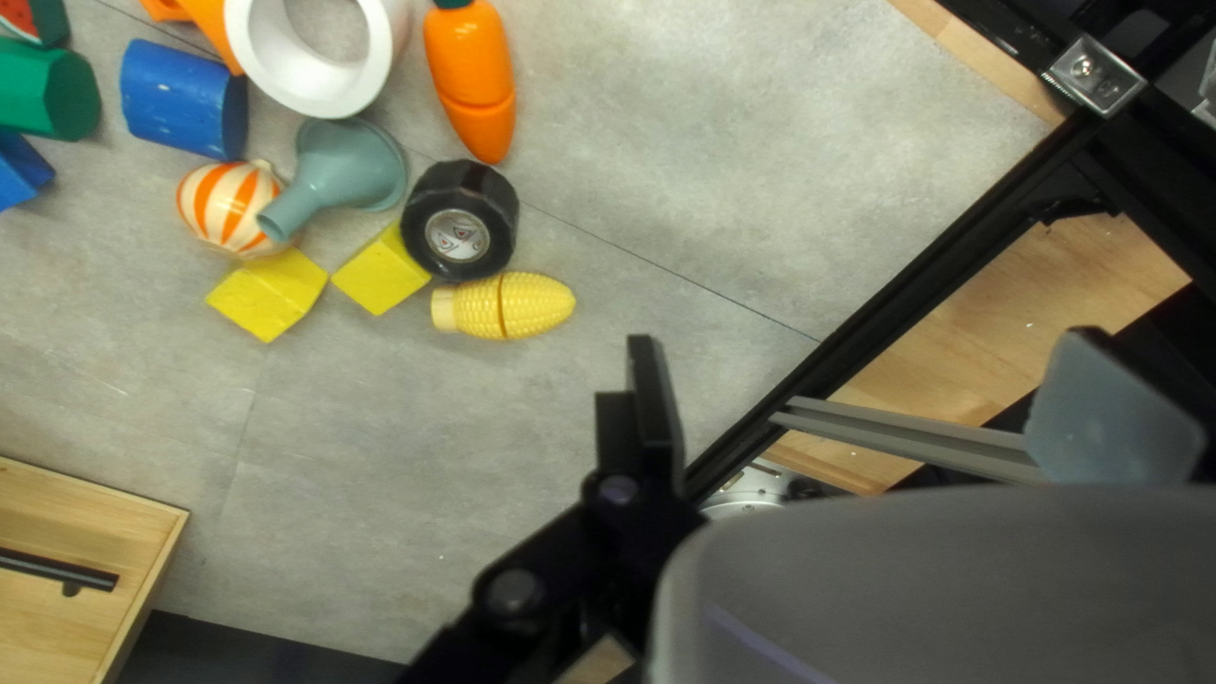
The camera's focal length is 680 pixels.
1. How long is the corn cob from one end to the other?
I'd put the corn cob at 79 mm.
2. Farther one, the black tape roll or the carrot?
The black tape roll is farther.
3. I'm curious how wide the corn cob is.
Probably around 35 mm.
